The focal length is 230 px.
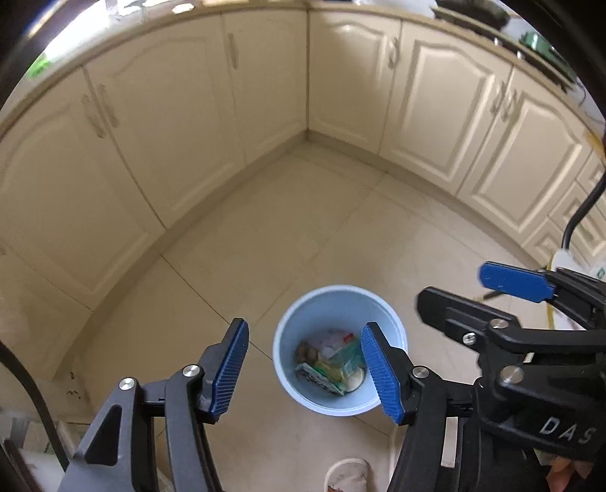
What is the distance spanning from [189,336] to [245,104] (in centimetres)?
75.9

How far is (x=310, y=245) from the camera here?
30.28 inches

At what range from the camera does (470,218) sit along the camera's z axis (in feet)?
2.792

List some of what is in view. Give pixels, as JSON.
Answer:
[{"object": "green wrapper", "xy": [347, 353]}, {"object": "light blue bin", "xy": [340, 299]}]

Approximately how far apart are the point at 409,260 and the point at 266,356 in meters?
0.553

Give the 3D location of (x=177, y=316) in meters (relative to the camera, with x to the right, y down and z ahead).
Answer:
(-0.384, 0.157, 0.624)

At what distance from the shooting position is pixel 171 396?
0.061 meters

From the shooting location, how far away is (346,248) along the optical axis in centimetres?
76.6

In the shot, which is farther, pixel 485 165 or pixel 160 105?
pixel 485 165

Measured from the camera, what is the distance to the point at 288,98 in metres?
0.785

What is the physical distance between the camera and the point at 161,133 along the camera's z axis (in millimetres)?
468

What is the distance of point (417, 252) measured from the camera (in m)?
0.768

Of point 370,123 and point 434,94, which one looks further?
point 370,123

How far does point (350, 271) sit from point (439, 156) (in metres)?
0.593

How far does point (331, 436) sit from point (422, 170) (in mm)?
1021

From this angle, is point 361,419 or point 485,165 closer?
point 361,419

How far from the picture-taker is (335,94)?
80.2 centimetres

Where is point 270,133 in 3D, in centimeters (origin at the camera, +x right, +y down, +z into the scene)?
(-13.8, -53.2, 84.3)
